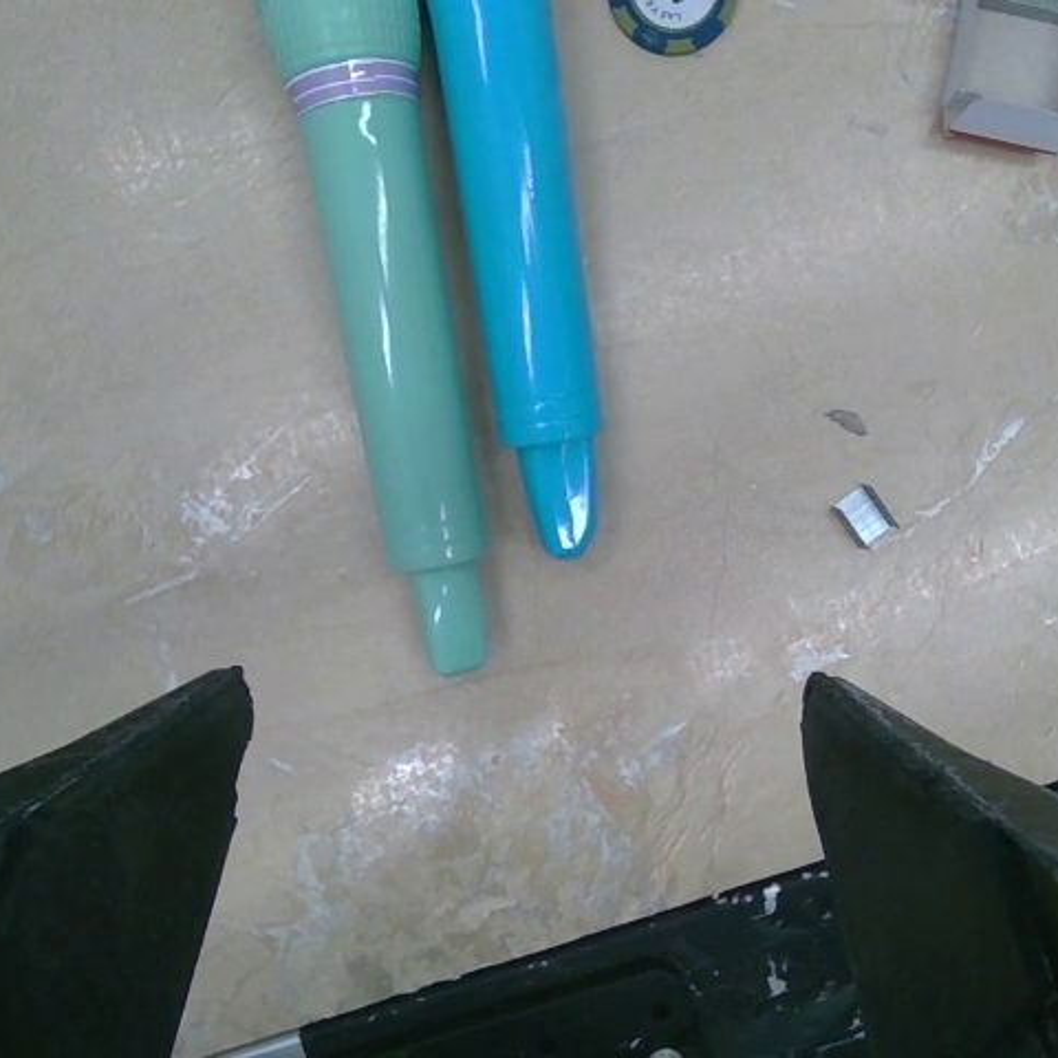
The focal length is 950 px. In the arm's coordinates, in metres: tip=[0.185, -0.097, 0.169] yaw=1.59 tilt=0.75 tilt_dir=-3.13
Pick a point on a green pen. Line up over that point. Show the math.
Green pen: at (415, 483)
Spot straight below the gripper: (544, 564)
Offset right in the image ≈ -0.036 m
Offset up in the image ≈ 0.028 m
Image right, in the arm's axes = (cos(yaw), sin(yaw)) = (cos(1.59), sin(1.59)) = (-0.019, 1.000)
Image up, in the arm's axes = (-sin(yaw), cos(yaw)) = (-1.000, -0.019)
Move = offset right × image right + offset up × image up = -0.036 × (-0.019, 1.000) + 0.028 × (-1.000, -0.019) = (-0.027, -0.037) m
New position = tip + move = (0.185, -0.097) + (-0.027, -0.037) = (0.158, -0.134) m
Distance to move = √((-0.027)² + (-0.037)²) = 0.046 m
Lined up before moving (within 0.02 m)? 0.046 ≥ 0.02, so no
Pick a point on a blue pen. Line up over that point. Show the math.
Blue pen: at (512, 166)
Spot straight below the gripper: (544, 564)
Offset right in the image ≈ -0.009 m
Offset up in the image ≈ 0.115 m
Image right, in the arm's axes = (cos(yaw), sin(yaw)) = (cos(1.59), sin(1.59)) = (-0.019, 1.000)
Image up, in the arm's axes = (-sin(yaw), cos(yaw)) = (-1.000, -0.019)
Move = offset right × image right + offset up × image up = -0.009 × (-0.019, 1.000) + 0.115 × (-1.000, -0.019) = (-0.115, -0.011) m
New position = tip + move = (0.185, -0.097) + (-0.115, -0.011) = (0.070, -0.108) m
Distance to move = √((-0.115)² + (-0.011)²) = 0.116 m
Lined up before moving (within 0.02 m)? 0.116 ≥ 0.02, so no
